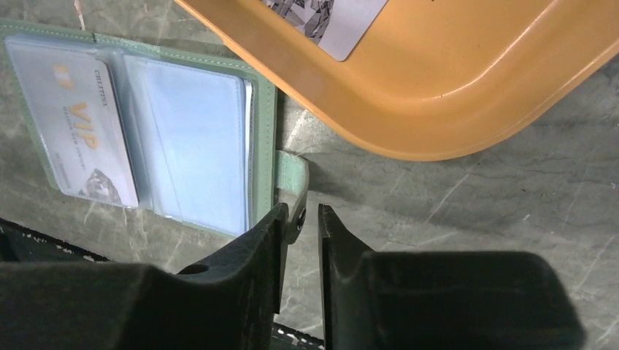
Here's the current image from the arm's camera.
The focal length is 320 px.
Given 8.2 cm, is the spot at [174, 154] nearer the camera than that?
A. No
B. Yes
A
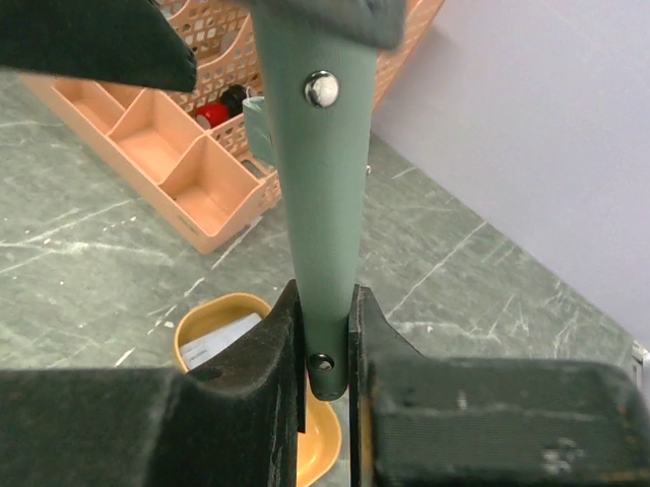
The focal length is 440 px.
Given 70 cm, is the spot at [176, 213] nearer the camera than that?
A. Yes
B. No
A
